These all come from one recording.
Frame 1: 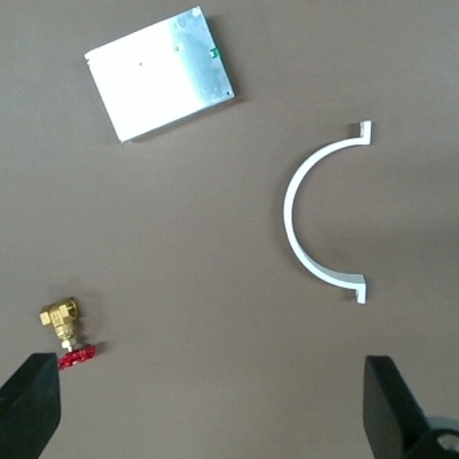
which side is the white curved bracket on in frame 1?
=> right
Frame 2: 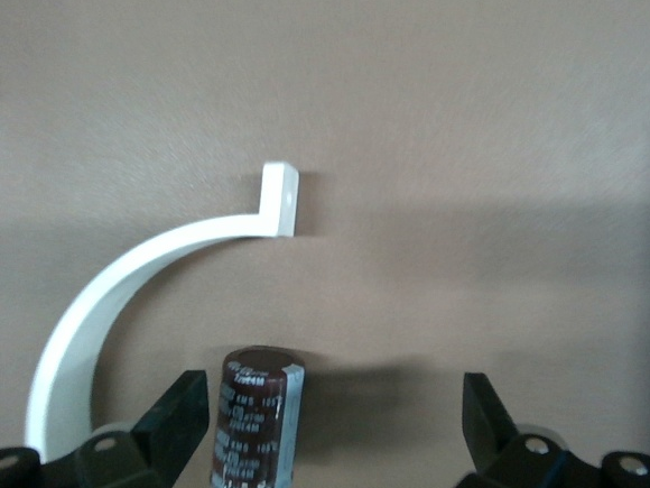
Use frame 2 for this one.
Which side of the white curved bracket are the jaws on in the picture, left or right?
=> right
